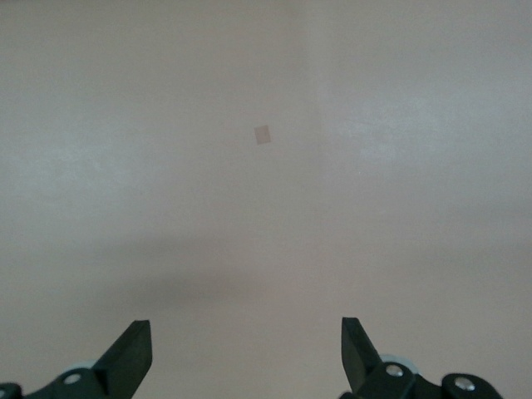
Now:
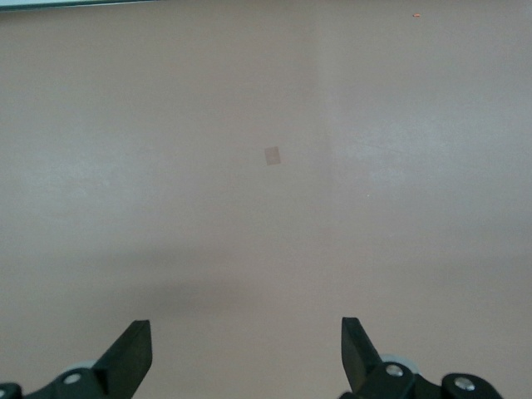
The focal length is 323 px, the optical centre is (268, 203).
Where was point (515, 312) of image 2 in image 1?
[504, 285]
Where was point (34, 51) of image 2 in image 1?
[16, 31]
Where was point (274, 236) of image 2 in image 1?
[266, 215]
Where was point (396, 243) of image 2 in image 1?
[388, 220]
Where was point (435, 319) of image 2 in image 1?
[426, 294]
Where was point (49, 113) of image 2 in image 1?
[35, 95]
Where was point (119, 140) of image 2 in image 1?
[107, 122]
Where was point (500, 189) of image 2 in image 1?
[491, 164]
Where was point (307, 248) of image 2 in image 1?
[299, 226]
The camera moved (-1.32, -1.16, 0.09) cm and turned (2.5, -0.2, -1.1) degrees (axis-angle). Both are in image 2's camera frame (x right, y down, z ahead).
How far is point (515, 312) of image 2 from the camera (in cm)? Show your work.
Same point in image 1: (504, 285)
Lens distortion: small
Without the rotation = (504, 285) rotated by (-2.5, 0.2, 1.1) degrees = (507, 305)
Shift in x = 507 − 515 = -8 px, too small to triangulate
Estimated depth ≈ 55.2 cm
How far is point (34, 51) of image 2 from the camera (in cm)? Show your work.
Same point in image 1: (16, 31)
Lens distortion: small
Without the rotation = (16, 31) rotated by (-2.5, 0.2, 1.1) degrees = (26, 44)
Shift in x = 26 − 34 = -8 px, too small to triangulate
Estimated depth ≈ 55.8 cm
